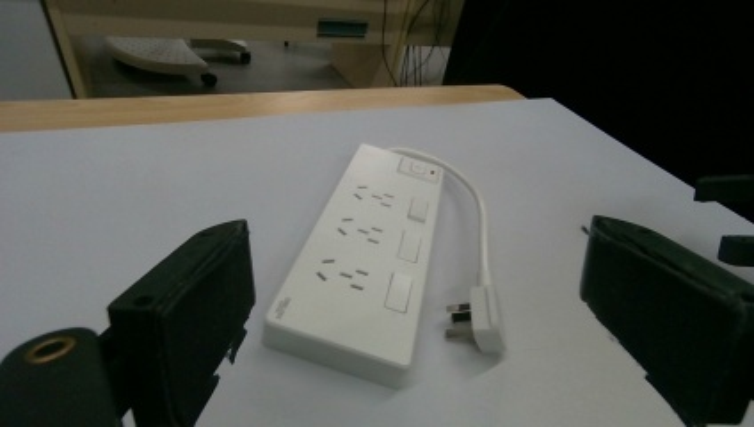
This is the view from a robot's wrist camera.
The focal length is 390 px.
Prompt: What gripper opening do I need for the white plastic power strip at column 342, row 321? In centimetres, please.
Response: 8.3cm

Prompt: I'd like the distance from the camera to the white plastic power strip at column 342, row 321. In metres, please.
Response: 0.223m

